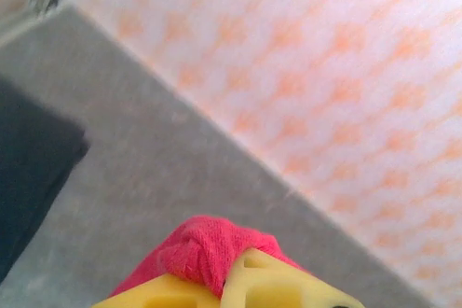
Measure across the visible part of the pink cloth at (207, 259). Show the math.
Actual span ≈ 1.5 cm
Edge pixels: (207, 216), (207, 286)
Span in pixels = 286 - 216 = 70 px
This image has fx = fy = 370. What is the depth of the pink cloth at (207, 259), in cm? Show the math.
Depth = focal length · actual span / span in pixels = 370 · 1.5 / 70 = 7.9 cm
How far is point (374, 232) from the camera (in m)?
0.811
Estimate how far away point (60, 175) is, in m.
0.451
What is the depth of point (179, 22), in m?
0.630
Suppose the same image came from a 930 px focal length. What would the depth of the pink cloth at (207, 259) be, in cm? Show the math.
Depth = focal length · actual span / span in pixels = 930 · 1.5 / 70 = 19.9 cm
